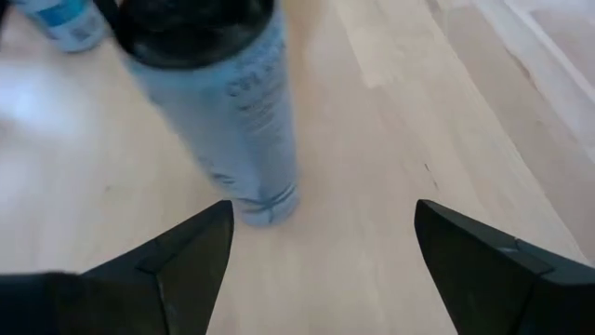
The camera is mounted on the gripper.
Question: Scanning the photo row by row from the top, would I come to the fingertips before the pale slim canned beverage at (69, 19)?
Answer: No.

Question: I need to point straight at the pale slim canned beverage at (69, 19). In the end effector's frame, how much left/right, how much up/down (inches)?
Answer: You'd move 8.9 in left and 3.4 in up.

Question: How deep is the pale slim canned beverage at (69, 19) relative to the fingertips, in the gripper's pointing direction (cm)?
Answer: 22.1 cm or so.

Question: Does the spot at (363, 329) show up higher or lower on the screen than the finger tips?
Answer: The spot at (363, 329) is lower in the photo.

